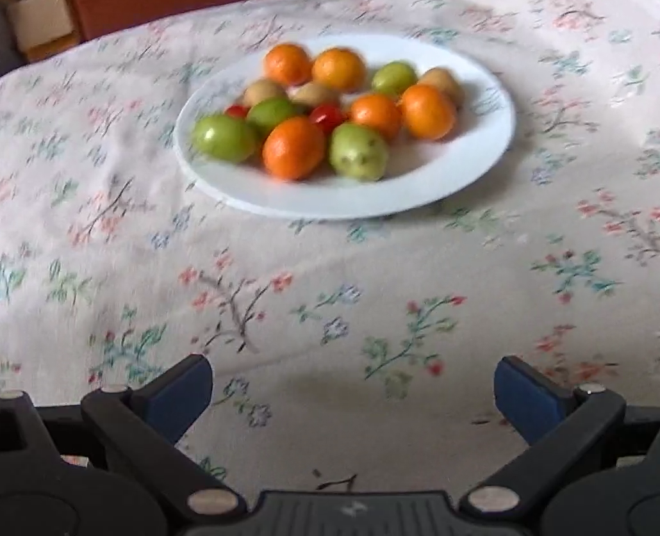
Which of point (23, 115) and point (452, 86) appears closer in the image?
point (452, 86)

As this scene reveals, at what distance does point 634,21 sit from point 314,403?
0.313 meters

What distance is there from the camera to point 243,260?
0.221 meters

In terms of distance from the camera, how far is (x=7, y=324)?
0.206m

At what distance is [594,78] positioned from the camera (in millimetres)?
299

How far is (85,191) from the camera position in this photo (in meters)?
0.270

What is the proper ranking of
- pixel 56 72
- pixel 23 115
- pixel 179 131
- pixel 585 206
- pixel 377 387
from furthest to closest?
1. pixel 56 72
2. pixel 23 115
3. pixel 179 131
4. pixel 585 206
5. pixel 377 387

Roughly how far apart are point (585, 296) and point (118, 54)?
1.430 feet

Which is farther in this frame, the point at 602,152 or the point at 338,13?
the point at 338,13

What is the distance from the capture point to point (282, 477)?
0.503ft

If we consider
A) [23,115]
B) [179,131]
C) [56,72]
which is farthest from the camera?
[56,72]

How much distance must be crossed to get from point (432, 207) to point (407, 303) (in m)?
0.061

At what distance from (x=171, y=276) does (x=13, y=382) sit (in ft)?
0.314

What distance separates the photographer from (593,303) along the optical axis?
0.187m

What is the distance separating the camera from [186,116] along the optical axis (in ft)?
0.926

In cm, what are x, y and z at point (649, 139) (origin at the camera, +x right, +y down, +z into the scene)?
(20.5, -8.2, 24.9)

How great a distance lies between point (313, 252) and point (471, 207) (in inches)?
3.28

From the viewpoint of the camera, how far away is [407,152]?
0.830ft

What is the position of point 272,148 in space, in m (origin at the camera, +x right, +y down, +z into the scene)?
(-0.029, -0.060, 0.232)

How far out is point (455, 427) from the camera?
0.160 meters

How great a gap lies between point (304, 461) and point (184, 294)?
9.6 cm

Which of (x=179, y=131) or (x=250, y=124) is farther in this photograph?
(x=179, y=131)

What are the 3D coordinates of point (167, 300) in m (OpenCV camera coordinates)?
(-0.074, 0.015, 0.209)
